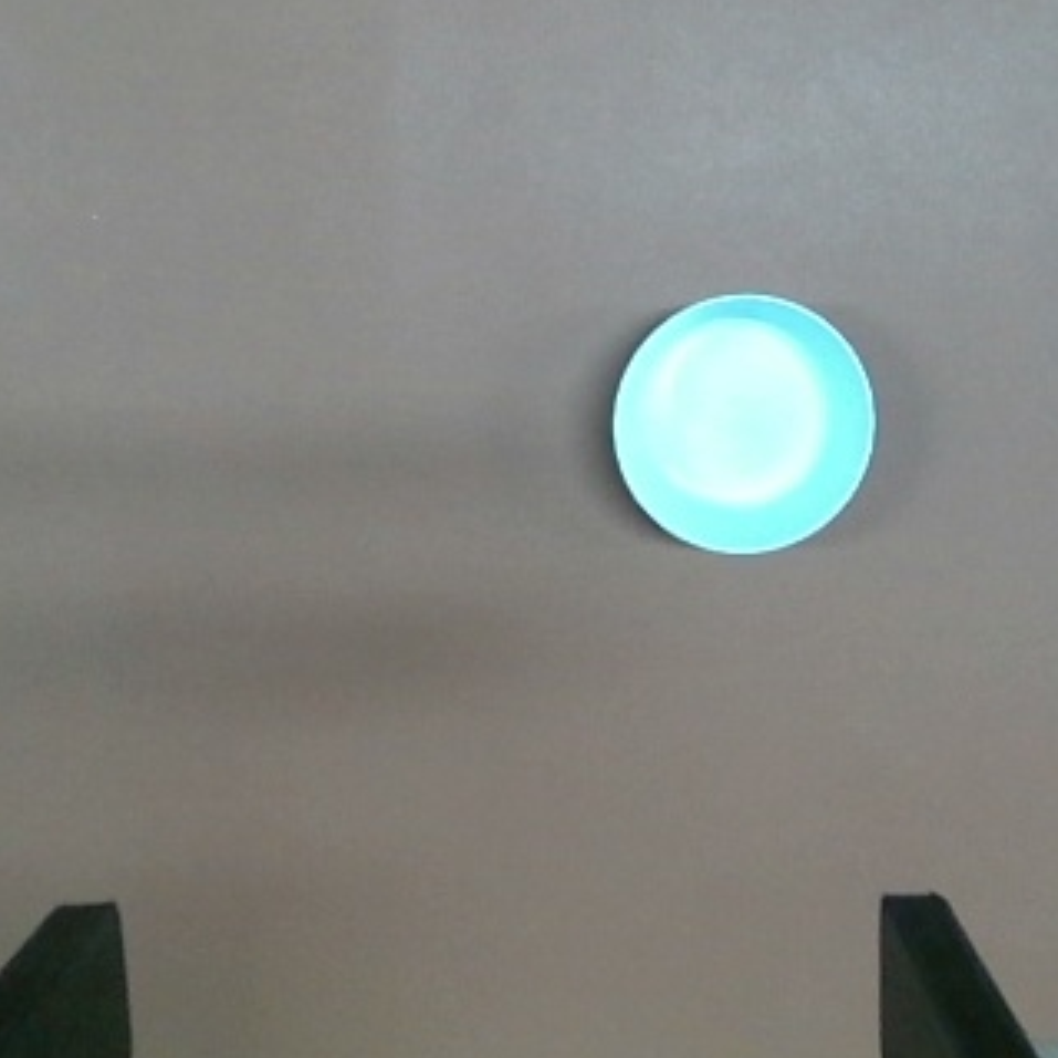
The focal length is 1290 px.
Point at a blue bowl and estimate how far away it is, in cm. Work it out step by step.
Position in the image: (741, 422)
Edge pixels: (611, 426), (877, 426)
Apparent size = 877 - 611 = 266 px
Physical size: about 12.1 cm
Distance from the camera = focal length * physical size / apparent size = 1290 * 12.1 / 266 = 58.7 cm
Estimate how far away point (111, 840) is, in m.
0.665
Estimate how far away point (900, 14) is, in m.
0.594
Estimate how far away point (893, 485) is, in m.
0.631
